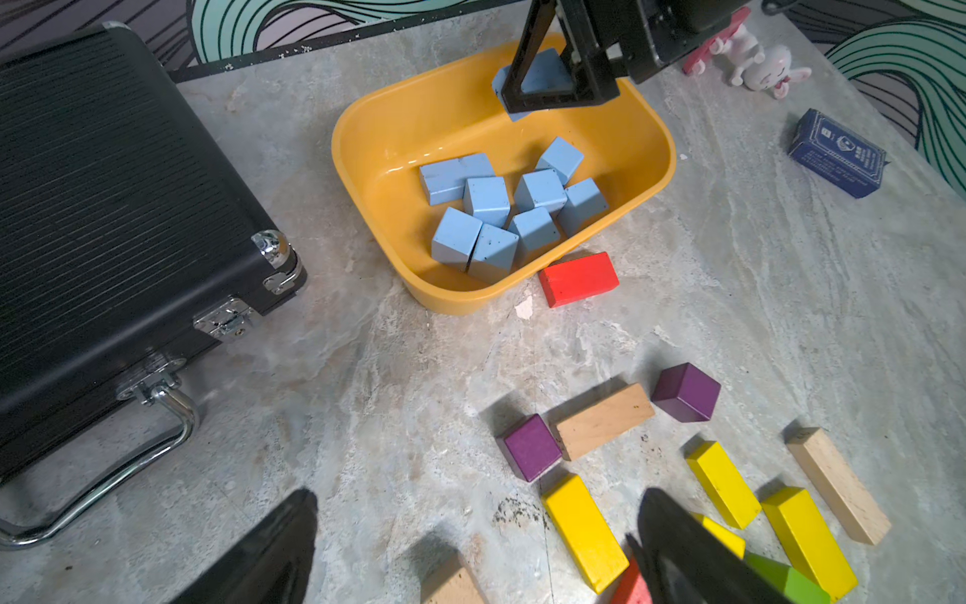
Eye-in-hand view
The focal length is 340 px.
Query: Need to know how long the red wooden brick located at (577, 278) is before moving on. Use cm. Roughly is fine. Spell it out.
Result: Six centimetres
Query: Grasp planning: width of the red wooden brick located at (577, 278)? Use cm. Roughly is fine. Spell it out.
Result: Three centimetres
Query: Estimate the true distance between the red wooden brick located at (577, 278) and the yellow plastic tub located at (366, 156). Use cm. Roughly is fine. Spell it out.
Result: Nineteen centimetres
